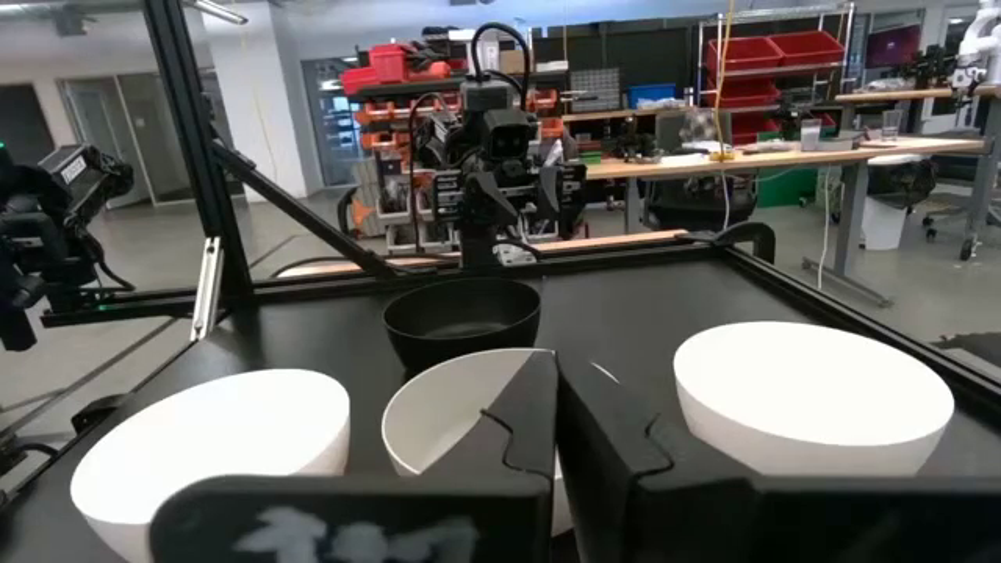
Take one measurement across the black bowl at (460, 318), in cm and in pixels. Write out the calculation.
Physical size ≈ 15.4 cm
Edges: (389, 337), (540, 301)
Apparent size = √((540 − 389)² + (337 − 301)²) = 155 px
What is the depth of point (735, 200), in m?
2.829
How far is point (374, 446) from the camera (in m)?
0.392
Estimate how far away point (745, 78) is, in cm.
406.5
